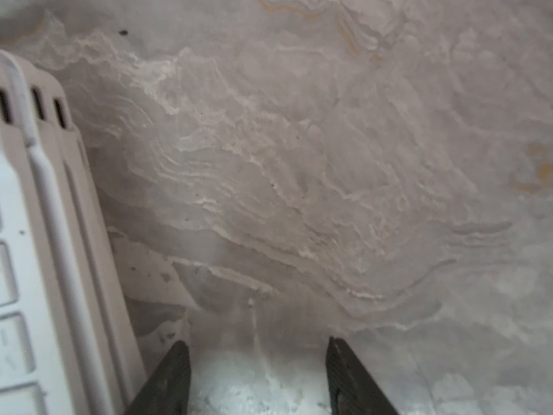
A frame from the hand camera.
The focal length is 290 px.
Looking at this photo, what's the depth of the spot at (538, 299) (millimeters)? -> About 96 millimeters.
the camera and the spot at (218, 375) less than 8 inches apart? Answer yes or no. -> Yes.
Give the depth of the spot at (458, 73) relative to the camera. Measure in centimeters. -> 9.5 centimeters or so.
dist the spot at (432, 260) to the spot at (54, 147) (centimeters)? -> That's roughly 12.3 centimeters.
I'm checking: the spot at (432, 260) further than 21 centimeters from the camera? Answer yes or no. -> No.
